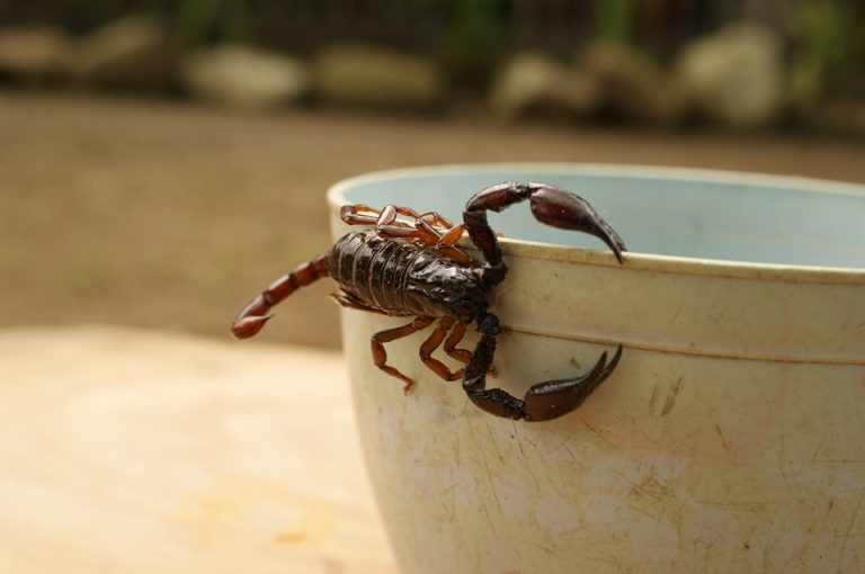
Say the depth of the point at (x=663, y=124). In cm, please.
Close to 286.5 centimeters.
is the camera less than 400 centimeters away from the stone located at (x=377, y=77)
yes
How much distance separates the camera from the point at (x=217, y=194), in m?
Maybe 2.112 meters.
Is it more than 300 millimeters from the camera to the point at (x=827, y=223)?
yes
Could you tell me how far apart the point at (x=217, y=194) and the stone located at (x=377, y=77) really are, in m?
It comes to 0.934 meters.
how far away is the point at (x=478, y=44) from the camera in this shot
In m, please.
Estimated at 3.177 meters.
